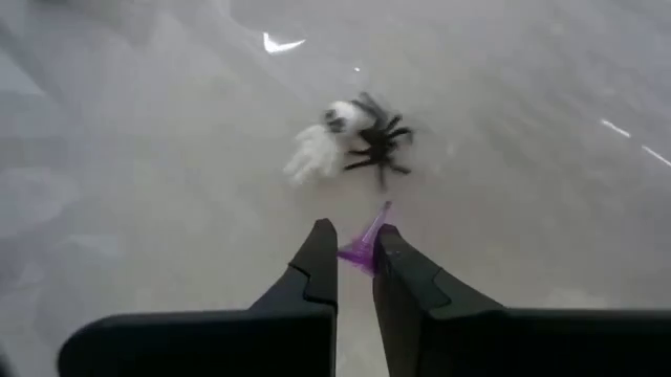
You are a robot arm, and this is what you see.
Quick one: depth of the black spider at x=377, y=137? Answer: Roughly 11.6 cm
Which sits in front relative to the camera, the spot at x=229, y=139 or the purple trinket at x=364, y=246? Answer: The purple trinket at x=364, y=246
Please compare the spot at x=632, y=178 and the spot at x=149, y=158 and say which is nearer to the camera. Answer: The spot at x=632, y=178
What distance is the spot at x=101, y=180 from the camera at? Answer: Roughly 20.1 cm
The spot at x=452, y=122 further away than the spot at x=109, y=119? Write 1 for yes and 0 for no. Answer: 0
Looking at this photo, what's the depth of the spot at x=40, y=323? Answer: Roughly 26.2 cm
